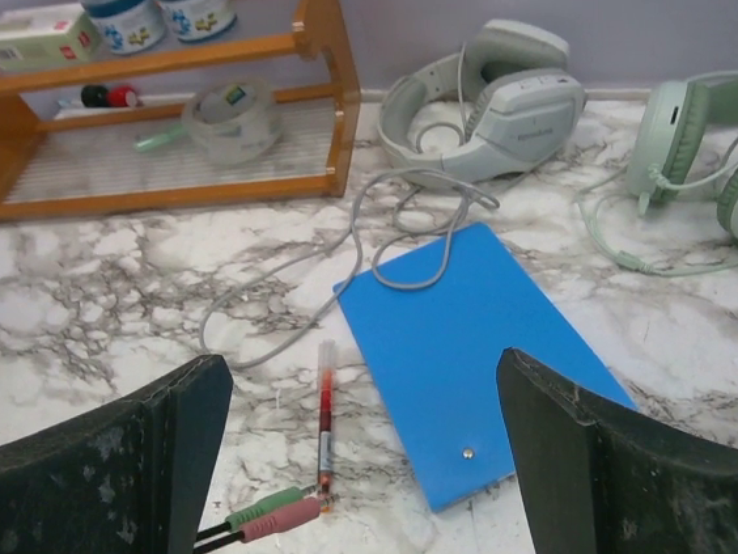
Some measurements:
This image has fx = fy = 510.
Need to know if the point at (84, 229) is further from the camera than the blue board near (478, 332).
yep
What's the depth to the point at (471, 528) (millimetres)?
roughly 347mm
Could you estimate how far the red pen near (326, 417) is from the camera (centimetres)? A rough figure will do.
roughly 41cm
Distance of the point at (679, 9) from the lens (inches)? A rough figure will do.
roughly 20in
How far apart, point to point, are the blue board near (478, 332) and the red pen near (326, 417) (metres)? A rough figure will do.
roughly 0.14m
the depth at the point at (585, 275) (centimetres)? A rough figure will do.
roughly 45cm
